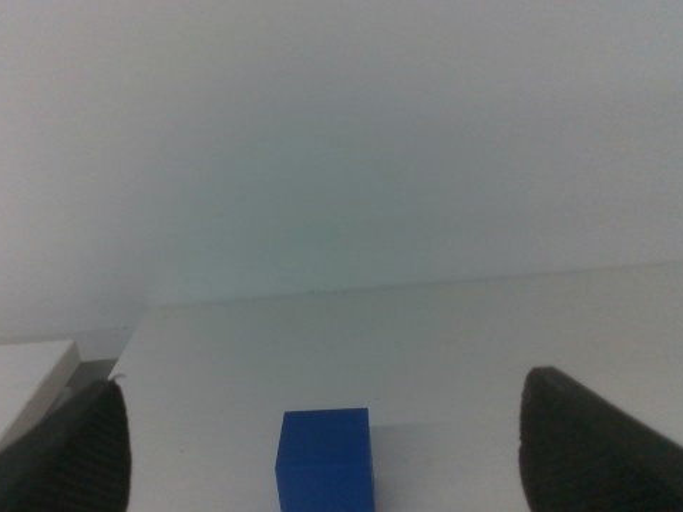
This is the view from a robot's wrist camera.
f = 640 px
Give the depth of point (312, 315) relative to the camera. Report lengths in mm. Number only.
=> 610
Point to a blue cube, then give the depth in mm.
=> (326, 458), 340 millimeters
What is the depth value of point (456, 248)? Report lengths in mm. Number only.
=> 635
